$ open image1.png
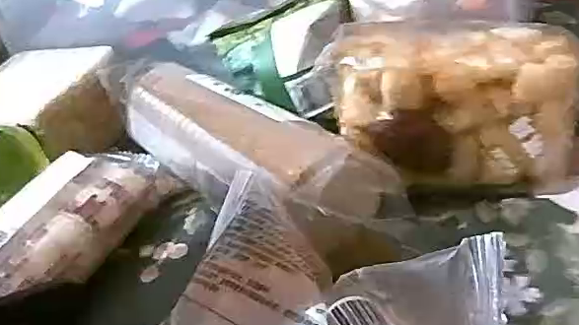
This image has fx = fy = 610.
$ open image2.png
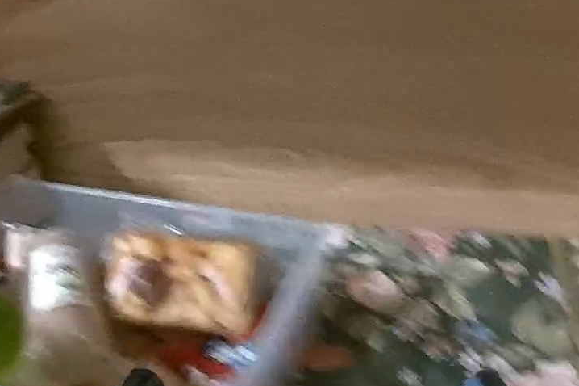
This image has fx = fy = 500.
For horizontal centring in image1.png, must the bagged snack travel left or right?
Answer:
Left
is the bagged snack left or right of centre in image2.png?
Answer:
Left
